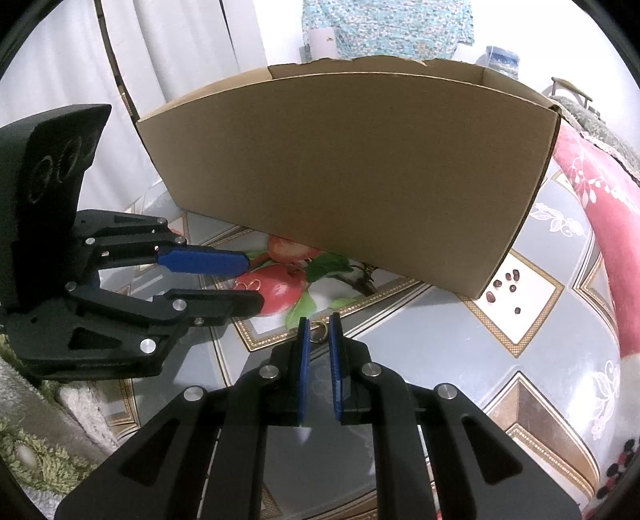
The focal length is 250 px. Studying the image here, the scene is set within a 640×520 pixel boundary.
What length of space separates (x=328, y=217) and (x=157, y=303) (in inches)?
3.95

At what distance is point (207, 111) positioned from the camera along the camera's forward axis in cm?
10.9

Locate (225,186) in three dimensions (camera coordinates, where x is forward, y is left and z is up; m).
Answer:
(0.162, 0.065, 0.057)

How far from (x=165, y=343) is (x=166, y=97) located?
147.6cm

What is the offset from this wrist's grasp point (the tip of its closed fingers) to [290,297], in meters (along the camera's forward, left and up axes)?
(0.019, 0.017, 0.017)

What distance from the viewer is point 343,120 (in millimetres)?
84

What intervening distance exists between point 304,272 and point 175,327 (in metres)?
0.089

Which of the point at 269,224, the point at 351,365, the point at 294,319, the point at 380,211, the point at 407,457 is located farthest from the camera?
the point at 269,224

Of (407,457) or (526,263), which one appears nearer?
(407,457)

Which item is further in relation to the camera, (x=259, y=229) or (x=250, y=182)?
(x=259, y=229)

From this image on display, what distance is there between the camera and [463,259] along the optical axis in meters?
0.108

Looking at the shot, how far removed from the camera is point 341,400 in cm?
6.9

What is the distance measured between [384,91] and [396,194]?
0.046 meters

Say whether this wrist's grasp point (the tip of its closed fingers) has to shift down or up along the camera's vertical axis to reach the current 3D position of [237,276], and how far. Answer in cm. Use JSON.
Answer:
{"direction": "up", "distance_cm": 2.8}

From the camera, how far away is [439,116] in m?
0.064

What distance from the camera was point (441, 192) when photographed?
0.088 m

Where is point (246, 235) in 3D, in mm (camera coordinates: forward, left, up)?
(193, 57, 24)

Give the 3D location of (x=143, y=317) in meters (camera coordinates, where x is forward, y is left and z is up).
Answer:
(0.083, 0.073, -0.022)

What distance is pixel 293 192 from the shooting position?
13.4 cm

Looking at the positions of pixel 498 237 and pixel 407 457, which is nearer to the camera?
pixel 407 457

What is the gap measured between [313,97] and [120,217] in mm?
144

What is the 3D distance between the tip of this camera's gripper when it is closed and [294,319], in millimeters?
17

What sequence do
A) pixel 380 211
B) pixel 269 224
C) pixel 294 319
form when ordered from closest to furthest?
pixel 380 211 → pixel 294 319 → pixel 269 224

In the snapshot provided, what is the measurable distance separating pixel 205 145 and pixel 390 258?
13.7 centimetres

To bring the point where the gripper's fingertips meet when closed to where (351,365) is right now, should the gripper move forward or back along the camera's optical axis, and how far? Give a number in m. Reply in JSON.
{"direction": "back", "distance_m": 0.047}

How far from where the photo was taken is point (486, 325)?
0.112m

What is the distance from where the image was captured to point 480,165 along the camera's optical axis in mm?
69
